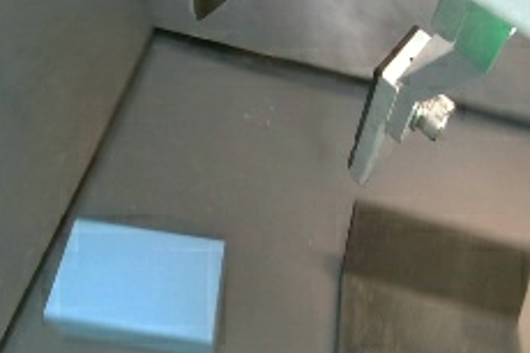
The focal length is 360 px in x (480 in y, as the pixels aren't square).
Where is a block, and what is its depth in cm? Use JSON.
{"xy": [125, 284], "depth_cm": 21.9}
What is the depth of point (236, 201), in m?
0.285
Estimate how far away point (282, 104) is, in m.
0.334
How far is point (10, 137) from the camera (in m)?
0.246
